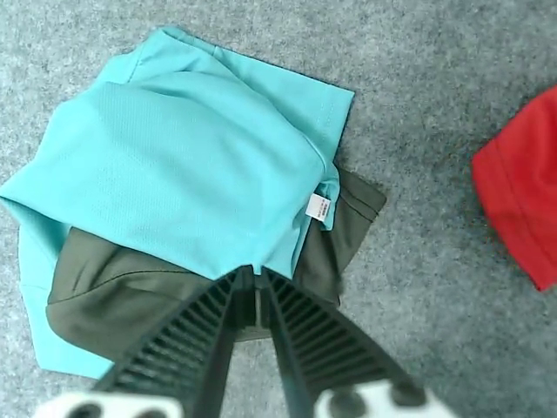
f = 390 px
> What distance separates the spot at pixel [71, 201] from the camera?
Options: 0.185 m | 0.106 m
0.185 m
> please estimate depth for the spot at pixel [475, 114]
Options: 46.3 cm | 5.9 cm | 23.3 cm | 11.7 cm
23.3 cm
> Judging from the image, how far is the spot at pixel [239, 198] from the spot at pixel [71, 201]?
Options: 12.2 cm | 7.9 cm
7.9 cm
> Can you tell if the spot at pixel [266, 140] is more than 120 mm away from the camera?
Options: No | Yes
Yes
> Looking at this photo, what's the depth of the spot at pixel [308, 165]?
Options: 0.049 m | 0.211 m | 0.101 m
0.211 m
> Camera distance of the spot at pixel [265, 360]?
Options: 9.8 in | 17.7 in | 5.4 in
9.8 in
